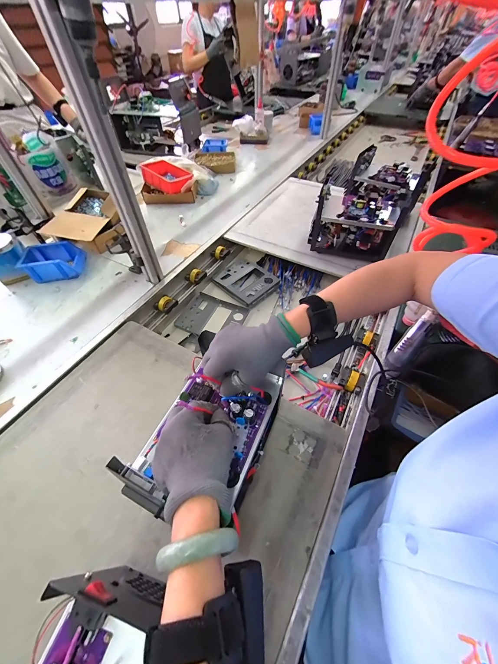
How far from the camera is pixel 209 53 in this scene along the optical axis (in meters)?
1.969

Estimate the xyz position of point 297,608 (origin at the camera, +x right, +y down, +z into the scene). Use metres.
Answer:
(0.068, 0.383, 0.355)

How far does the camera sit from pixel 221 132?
6.841 feet

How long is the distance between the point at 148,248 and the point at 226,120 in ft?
6.997

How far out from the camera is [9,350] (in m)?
0.631

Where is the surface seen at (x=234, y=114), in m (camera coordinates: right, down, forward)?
(-0.118, -1.763, 2.080)

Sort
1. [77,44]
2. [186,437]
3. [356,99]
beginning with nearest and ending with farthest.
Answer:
[186,437] < [77,44] < [356,99]

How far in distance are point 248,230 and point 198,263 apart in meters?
0.231

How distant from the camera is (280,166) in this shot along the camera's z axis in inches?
59.05

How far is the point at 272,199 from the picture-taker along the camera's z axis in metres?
1.124

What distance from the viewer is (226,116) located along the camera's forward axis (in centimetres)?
211.1

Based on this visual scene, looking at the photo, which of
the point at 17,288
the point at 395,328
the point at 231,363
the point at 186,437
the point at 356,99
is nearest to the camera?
the point at 186,437

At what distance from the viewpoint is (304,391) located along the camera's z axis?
25.36 inches

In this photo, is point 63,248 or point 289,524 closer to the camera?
point 289,524

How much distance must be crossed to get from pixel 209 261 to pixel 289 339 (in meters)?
0.679

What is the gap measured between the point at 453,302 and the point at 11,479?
737mm

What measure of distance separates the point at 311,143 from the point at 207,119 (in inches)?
44.66

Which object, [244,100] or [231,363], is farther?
[244,100]

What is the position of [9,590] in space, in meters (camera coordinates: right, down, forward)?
(-0.350, 0.377, 0.374)

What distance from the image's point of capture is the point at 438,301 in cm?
29.4

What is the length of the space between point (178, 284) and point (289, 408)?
0.534m

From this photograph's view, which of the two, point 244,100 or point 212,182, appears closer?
point 212,182

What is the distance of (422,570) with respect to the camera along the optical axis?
0.643 ft
